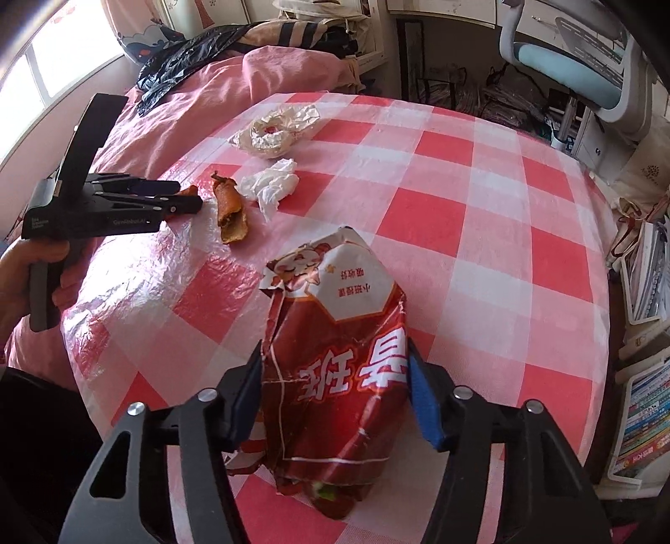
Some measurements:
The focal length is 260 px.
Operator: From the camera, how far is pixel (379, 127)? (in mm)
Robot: 246 mm
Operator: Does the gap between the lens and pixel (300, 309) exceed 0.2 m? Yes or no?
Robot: no
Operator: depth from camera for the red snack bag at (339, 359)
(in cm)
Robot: 10.4 cm
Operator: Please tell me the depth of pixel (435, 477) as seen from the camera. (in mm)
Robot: 88 mm
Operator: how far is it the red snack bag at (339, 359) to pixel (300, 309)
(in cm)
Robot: 2.6 cm
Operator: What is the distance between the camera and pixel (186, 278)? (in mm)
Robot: 175 mm
